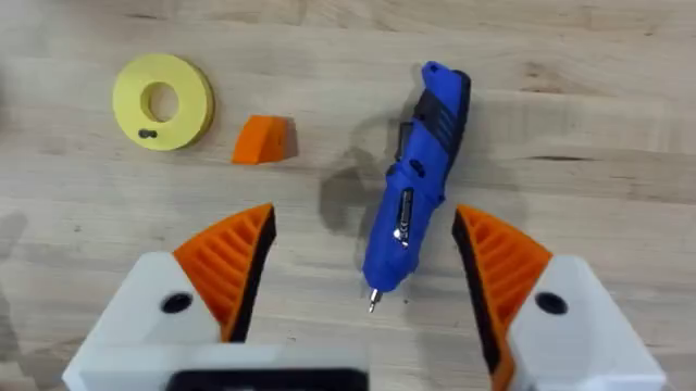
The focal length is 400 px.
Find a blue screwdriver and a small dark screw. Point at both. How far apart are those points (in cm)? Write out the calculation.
Blue screwdriver: pixel (431, 134), depth ≈ 33.6 cm
Small dark screw: pixel (146, 134), depth ≈ 36.0 cm
Gap across the image ≈ 25.3 cm
Depth gap = 36.0 - 33.6 = 2.4 cm
Total distance = √(gap across the image² + depth gap²) = √(25.3² + 2.4²) = 25.4 cm
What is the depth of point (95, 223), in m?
0.401
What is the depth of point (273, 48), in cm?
37.2
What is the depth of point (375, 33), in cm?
36.5
